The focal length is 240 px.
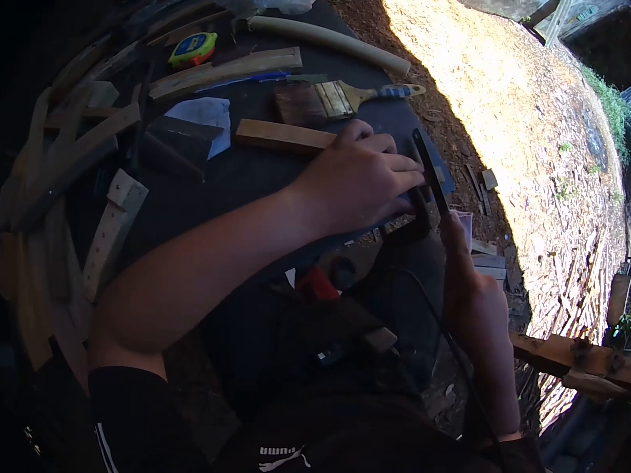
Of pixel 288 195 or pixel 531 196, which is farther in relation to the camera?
pixel 531 196

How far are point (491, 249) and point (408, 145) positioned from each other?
0.580 m

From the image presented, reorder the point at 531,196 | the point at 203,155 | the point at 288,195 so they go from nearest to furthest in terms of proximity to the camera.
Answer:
the point at 288,195, the point at 203,155, the point at 531,196

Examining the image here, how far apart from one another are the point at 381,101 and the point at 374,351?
37.6 cm

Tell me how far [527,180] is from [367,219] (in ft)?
5.603

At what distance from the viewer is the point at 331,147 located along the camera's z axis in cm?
22.3

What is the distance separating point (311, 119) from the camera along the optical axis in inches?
10.12

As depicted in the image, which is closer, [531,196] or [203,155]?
[203,155]

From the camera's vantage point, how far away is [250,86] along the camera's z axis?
265mm

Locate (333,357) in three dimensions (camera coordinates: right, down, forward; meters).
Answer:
(0.025, 0.193, 0.353)

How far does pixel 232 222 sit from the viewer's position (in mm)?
205

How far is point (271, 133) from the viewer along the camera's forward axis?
243mm

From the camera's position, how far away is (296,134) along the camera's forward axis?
245mm

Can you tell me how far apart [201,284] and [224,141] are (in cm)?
15.8

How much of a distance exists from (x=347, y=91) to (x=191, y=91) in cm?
20.6

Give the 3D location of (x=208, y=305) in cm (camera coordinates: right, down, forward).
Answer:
(-10.3, 6.4, 20.9)

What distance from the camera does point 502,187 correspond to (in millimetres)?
1098

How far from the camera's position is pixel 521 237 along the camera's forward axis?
114.3cm

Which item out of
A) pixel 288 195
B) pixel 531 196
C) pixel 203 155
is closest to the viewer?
pixel 288 195

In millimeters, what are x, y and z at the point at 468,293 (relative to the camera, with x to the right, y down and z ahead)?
(161, 61, 216)

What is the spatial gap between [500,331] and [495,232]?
3.956ft

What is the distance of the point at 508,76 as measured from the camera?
1.141 meters
